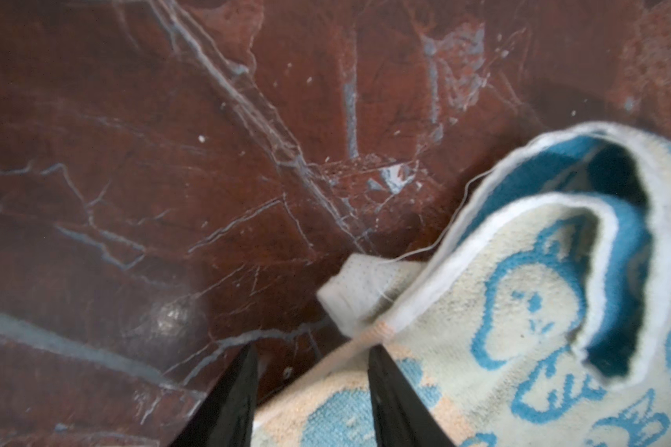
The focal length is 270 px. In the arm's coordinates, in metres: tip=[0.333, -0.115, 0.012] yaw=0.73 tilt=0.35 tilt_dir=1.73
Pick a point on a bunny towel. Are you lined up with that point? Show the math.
Bunny towel: at (535, 331)
Where the gripper would land: (310, 363)
Offset right in the image ≈ 0.084 m
Offset up in the image ≈ 0.007 m
Image right, in the arm's axes = (cos(yaw), sin(yaw)) = (cos(0.73), sin(0.73)) = (0.745, 0.667)
Image up, in the arm's axes = (-sin(yaw), cos(yaw)) = (-0.667, 0.745)
Move = offset right × image right + offset up × image up = 0.084 × (0.745, 0.667) + 0.007 × (-0.667, 0.745) = (0.058, 0.061) m
New position = tip + move = (0.333, -0.115) + (0.058, 0.061) = (0.391, -0.054) m
Distance to move = √(0.058² + 0.061²) = 0.084 m
Lined up (within 0.02 m)? 0.084 ≥ 0.02, so no
